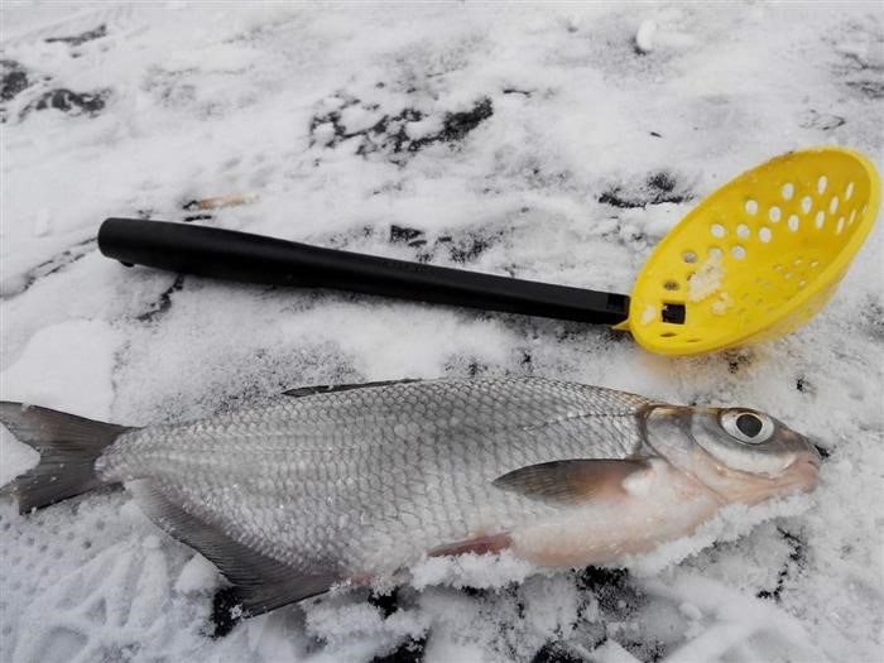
Input: Depth to the yellow plastic scoop at pixel x=673, y=293, please. (in mm)
Output: ~409 mm.
Input: Estimate depth: the black scoop handle. (in mm)
Output: ~420 mm.
Input: between the surface at x=787, y=203 and the surface at x=477, y=495 which is further from camera
Output: The surface at x=787, y=203.
Input: how far away is the surface at x=855, y=542 from the camera in this shot
(in mm)
Output: ~352 mm.
Input: What distance is the surface at x=806, y=304 from the camera at (mm)?
Output: ~361 mm.
